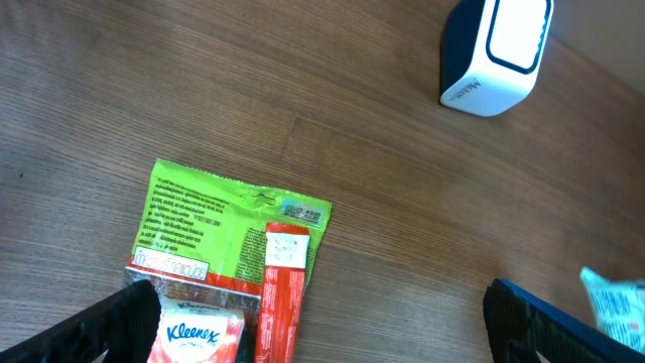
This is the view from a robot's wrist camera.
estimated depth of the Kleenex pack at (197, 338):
186 mm.
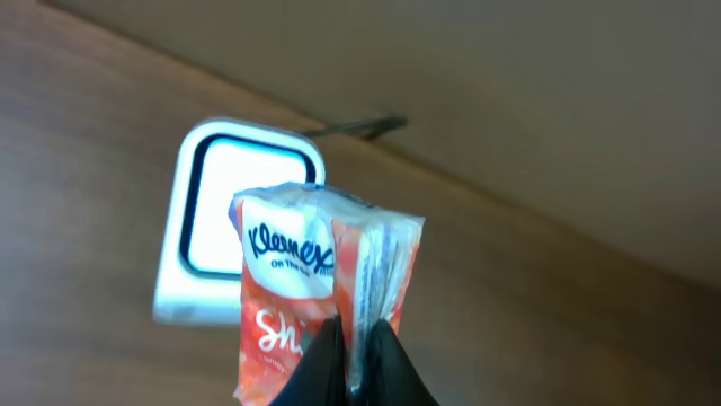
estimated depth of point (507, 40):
235 mm.
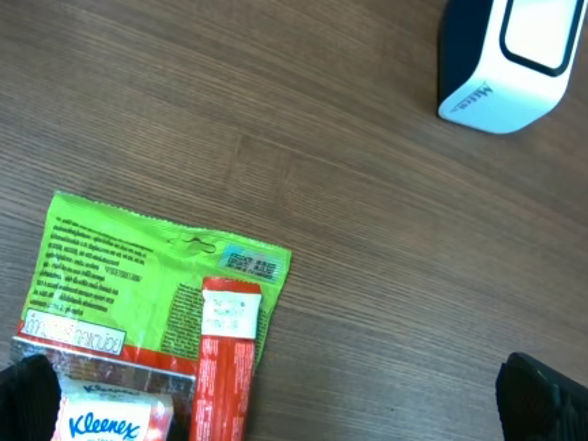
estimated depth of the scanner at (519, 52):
328 mm.
